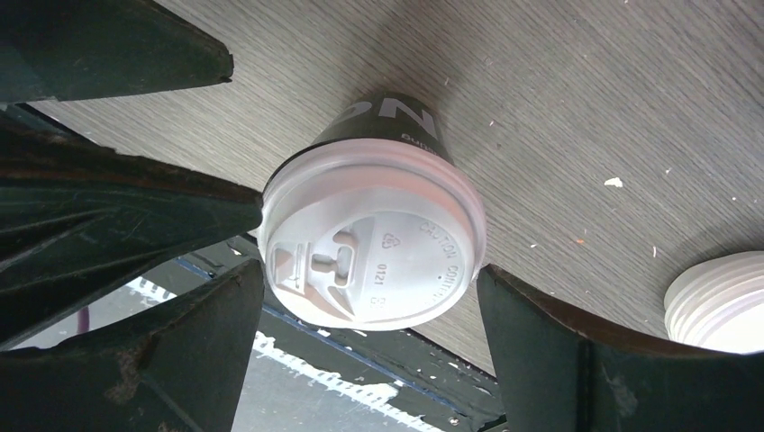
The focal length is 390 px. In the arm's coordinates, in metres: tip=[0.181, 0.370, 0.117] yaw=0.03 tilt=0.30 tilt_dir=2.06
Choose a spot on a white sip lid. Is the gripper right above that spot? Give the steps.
White sip lid: pixel (372, 229)
Going straight down, the gripper lands at: (369, 268)
Gap right in the image ≈ 0.003 m
Gap up in the image ≈ 0.021 m
Image right, in the arm's axes = (cos(yaw), sin(yaw)) = (cos(0.03), sin(0.03)) = (1.000, 0.030)
Image up, in the arm's axes = (-sin(yaw), cos(yaw)) = (-0.030, 1.000)
Move = gap right × image right + gap up × image up = 0.003 × (1.000, 0.030) + 0.021 × (-0.030, 1.000) = (0.002, 0.021) m
Goal = tip + move = (0.181, 0.370) + (0.002, 0.021) = (0.183, 0.391) m
Distance to move = √(0.002² + 0.021²) = 0.021 m
Lined up (within 0.02 m)? 0.021 ≥ 0.02, so no
